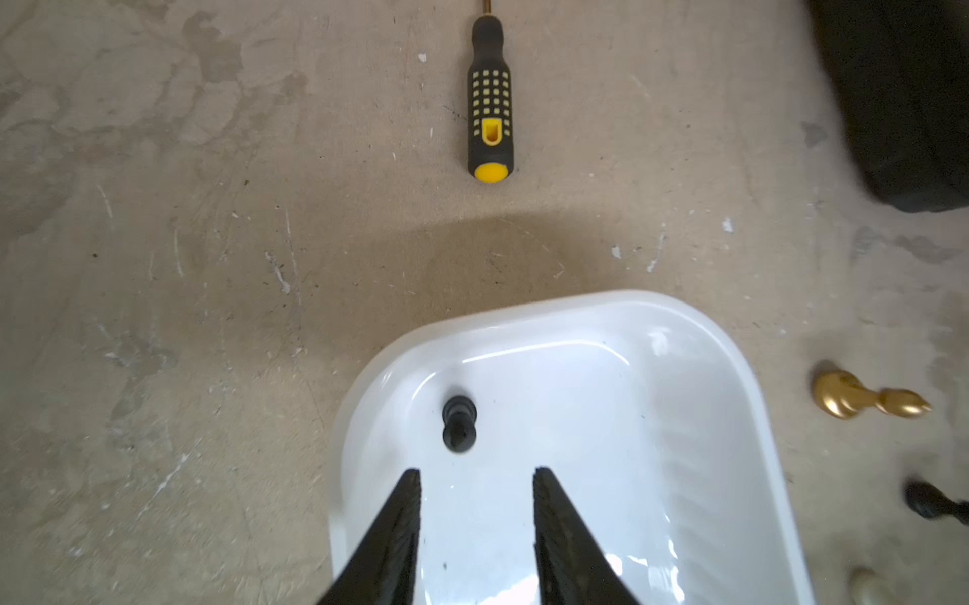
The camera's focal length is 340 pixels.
For the tool tip to get to the storage box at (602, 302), move it 4.6 centimetres right, 2.8 centimetres up and 5.2 centimetres forward.
